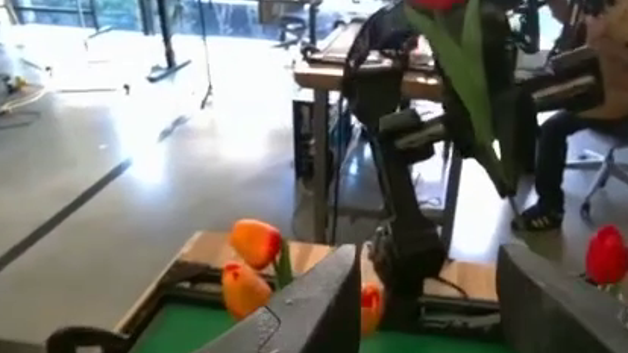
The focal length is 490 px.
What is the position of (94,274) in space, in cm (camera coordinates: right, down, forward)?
(-91.4, 41.9, 221.5)

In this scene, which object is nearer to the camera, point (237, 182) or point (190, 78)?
point (237, 182)

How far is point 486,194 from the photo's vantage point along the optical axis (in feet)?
9.161

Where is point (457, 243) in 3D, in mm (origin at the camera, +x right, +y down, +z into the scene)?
(718, 334, 2381)

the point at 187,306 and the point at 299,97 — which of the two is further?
the point at 299,97

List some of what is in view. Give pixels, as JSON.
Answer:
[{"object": "seated person", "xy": [607, 44]}]

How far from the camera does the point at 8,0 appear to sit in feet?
15.705

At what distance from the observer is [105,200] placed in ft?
9.146

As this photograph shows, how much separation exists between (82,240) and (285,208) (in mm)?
960

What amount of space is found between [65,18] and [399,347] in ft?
16.706

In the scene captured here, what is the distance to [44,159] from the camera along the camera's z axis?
3235 mm

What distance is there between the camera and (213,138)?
3.489 meters

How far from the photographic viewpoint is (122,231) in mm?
2526

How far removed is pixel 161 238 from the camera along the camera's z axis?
8.031ft

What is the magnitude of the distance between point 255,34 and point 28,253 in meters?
2.784

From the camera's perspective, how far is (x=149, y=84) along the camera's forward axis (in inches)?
176.78

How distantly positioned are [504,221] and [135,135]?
2.497m
